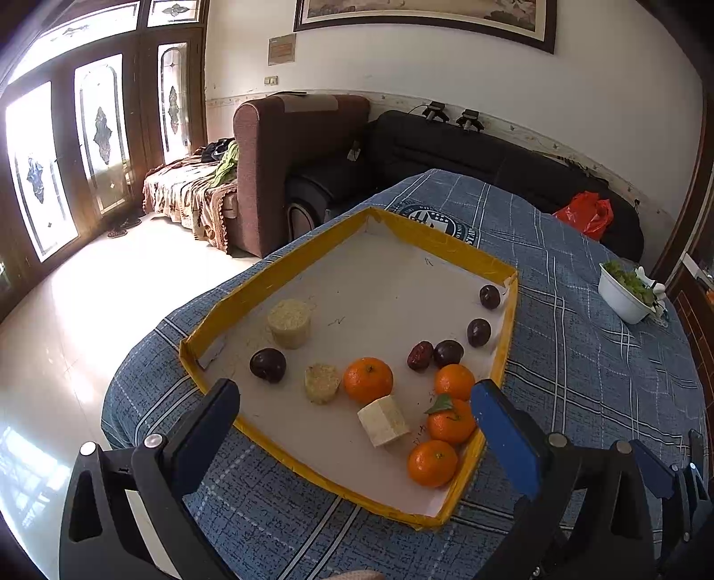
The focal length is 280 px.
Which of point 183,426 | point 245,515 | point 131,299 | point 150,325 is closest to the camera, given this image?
point 183,426

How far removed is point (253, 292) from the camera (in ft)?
0.820

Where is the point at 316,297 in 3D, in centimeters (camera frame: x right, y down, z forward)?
(-4.2, -0.3, 29.0)

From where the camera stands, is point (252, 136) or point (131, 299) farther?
point (131, 299)

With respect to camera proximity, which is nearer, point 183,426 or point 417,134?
point 183,426

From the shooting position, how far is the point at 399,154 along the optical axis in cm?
145.7

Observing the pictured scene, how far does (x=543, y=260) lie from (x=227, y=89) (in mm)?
3189

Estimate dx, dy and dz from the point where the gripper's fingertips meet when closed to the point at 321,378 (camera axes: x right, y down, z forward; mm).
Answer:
(-27, 25, 75)

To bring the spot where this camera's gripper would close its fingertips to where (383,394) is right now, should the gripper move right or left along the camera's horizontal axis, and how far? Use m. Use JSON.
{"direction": "right", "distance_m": 0.021}

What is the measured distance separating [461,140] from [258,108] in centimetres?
109.5

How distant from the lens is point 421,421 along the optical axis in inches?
8.01

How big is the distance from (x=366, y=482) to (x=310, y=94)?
1.623 meters

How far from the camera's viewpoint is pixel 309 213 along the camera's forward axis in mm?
1373

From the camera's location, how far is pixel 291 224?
1485 mm

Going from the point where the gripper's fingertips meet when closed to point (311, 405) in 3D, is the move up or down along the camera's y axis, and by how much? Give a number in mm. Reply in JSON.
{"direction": "down", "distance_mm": 48}

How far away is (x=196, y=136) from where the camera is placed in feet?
7.758

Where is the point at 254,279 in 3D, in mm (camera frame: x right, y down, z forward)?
(-94, -20, 244)

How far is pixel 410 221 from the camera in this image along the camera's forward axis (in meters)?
0.368

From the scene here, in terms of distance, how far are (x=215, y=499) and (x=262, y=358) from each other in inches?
4.60

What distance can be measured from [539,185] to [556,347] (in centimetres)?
136.0

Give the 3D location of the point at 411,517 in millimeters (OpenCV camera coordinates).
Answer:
(31, 123, 117)

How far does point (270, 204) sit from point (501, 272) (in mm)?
1304

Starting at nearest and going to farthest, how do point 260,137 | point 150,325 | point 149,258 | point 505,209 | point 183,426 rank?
point 183,426 → point 505,209 → point 260,137 → point 150,325 → point 149,258

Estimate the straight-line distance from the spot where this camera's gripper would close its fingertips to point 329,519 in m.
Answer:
0.111

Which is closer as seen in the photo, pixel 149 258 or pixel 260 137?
pixel 260 137

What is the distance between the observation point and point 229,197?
1.364 m

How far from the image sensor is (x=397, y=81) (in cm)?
142.0
